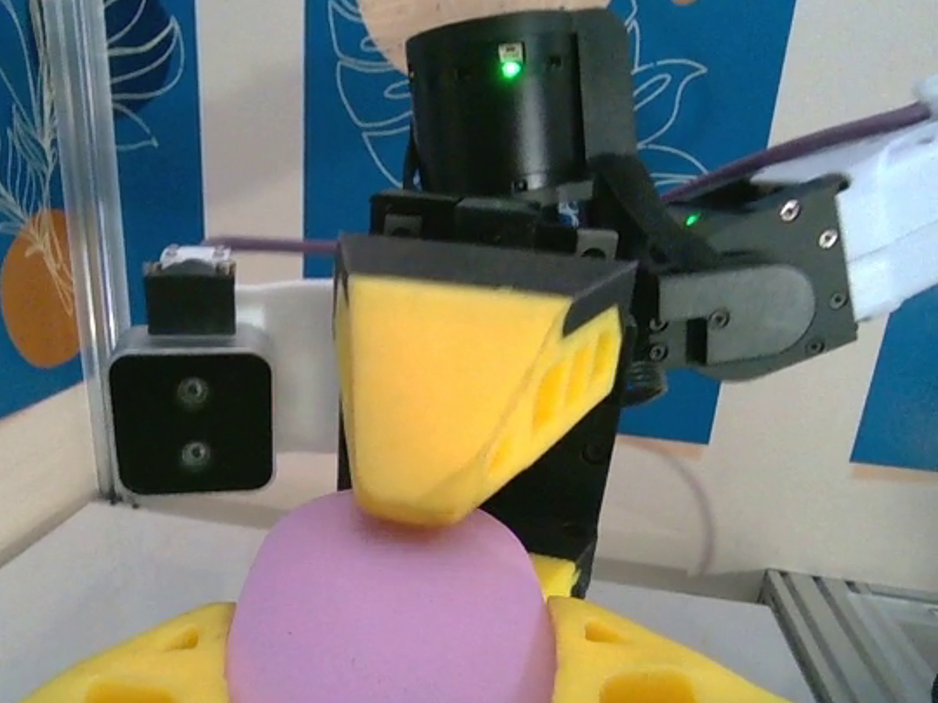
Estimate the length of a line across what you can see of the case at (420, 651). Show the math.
Actual span ≈ 3.6 cm
Opposite edges: (228, 651), (554, 651)
Span in the image = 554 − 228 = 326 px
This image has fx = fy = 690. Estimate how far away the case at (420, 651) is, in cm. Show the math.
Distance = focal length × actual span / span in the image = 690 × 3.6 / 326 = 7.6 cm
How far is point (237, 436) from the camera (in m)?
0.18
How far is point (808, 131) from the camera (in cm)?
56.7
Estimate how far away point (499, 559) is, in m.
0.09
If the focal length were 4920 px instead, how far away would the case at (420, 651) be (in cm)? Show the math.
Distance = focal length × actual span / span in the image = 4920 × 3.6 / 326 = 54.3 cm
